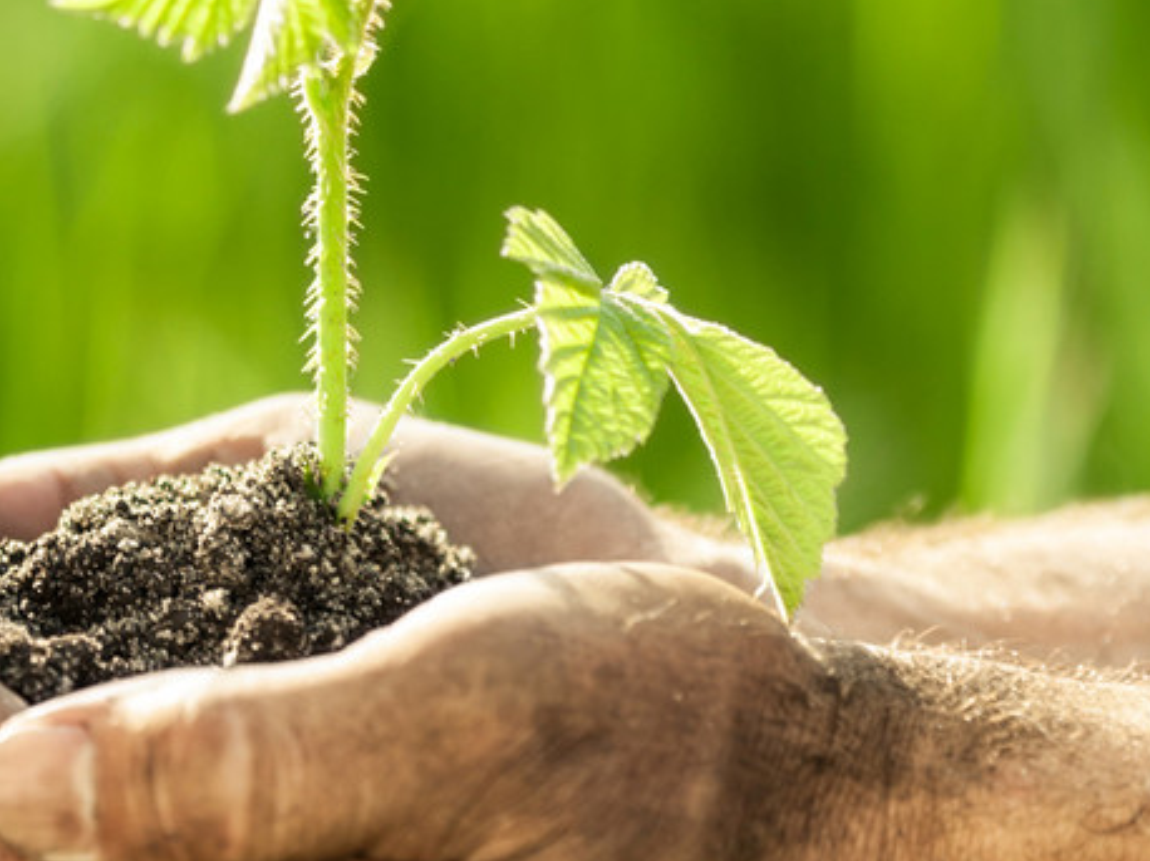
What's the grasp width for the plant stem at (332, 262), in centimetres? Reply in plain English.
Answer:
In reality, the plant stem at (332, 262) is 0.5 cm wide.
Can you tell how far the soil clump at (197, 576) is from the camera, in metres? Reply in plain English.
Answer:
The soil clump at (197, 576) appears at a camera distance of 0.525 m.
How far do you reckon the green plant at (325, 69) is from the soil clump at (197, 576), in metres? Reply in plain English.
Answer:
The soil clump at (197, 576) lies at a distance from the green plant at (325, 69) of about 0.080 m.
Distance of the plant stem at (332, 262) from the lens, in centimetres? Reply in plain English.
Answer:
From the lens, the plant stem at (332, 262) is about 53.1 cm away.
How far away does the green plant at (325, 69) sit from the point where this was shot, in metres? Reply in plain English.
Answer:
The camera sees the green plant at (325, 69) at a depth of 0.522 m.
